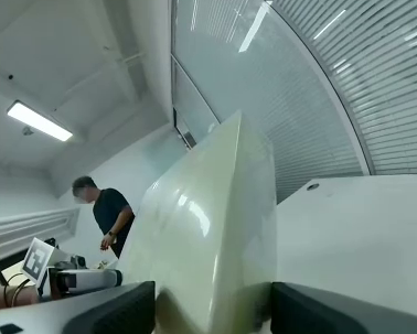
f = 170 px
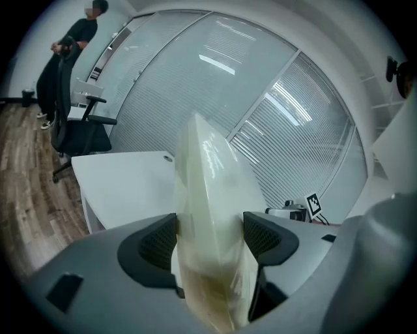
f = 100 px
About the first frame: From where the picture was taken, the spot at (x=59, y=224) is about 258 cm away.
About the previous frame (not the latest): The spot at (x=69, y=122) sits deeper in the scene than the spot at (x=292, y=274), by 235 cm.
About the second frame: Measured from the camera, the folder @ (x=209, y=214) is 7 cm away.
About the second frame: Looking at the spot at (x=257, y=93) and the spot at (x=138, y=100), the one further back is the spot at (x=138, y=100).
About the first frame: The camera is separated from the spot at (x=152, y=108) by 358 cm.
